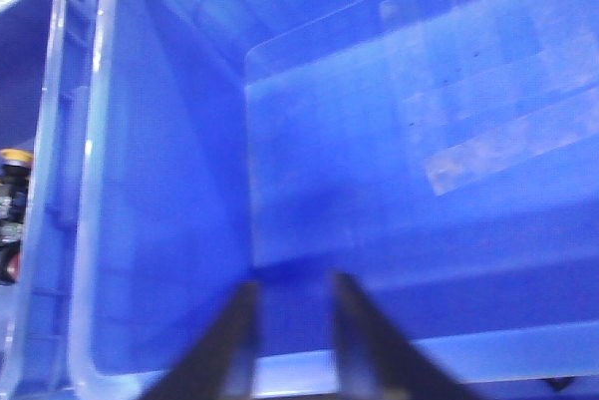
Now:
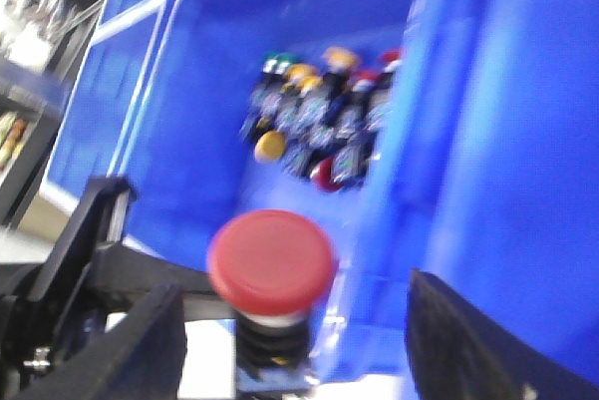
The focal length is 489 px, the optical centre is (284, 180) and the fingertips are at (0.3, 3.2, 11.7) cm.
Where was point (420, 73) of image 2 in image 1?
[54, 124]
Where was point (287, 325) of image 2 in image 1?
out of view
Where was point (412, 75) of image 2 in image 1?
[49, 125]
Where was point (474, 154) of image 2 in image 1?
[95, 155]
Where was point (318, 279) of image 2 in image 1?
out of view
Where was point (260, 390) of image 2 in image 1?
out of view
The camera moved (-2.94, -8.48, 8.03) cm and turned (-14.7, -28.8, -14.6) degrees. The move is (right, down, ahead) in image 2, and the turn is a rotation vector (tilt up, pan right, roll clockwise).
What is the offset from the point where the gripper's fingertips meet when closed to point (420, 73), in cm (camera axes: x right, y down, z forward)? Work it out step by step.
In image 1: (54, 124)
Lens distortion: small
Corrected for the turn = (54, 124) rotated by (14.7, 28.8, 14.6) degrees = (344, -25)
Shift in y = -25 - 73 = -98 px
Pixels from centre = -25 - 180 = -205 px
Depth = (focal length · move down - pixels from centre · move ahead) / shift = (489 · (-8.48) - (-205) · 8.03) / (-98) = (-4146.72 - (-1646.15)) / (-98) = -2500.57 / (-98) = 25.5 cm
Right of the camera = (x - centre x) · depth / focal length = (420 - 284) · 25.5 / 489 = 7.1 cm
Down from the camera = (y - centre y) · depth / focal length = (73 - 180) · 25.5 / 489 = -5.6 cm
From the fingertips = (right, down, depth) - fingertips = (7.1, -5.6, 25.5) - (0.3, 3.2, 11.7) = (6.8, -8.8, 13.8) cm
Between the fingers? no
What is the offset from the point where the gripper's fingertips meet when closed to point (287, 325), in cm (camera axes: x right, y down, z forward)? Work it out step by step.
In image 1: out of view, so can't triangulate
Estimated depth ≈ 15.1 cm
Right of the camera = (x - centre x) · depth / focal length = (287 - 284) · 15.1 / 489 = 0.1 cm
Down from the camera = (y - centre y) · depth / focal length = (325 - 180) · 15.1 / 489 = 4.5 cm
From the fingertips = (right, down, depth) - fingertips = (0.1, 4.5, 15.1) - (0.3, 3.2, 11.7) = (-0.2, 1.3, 3.4) cm
Between the fingers? no
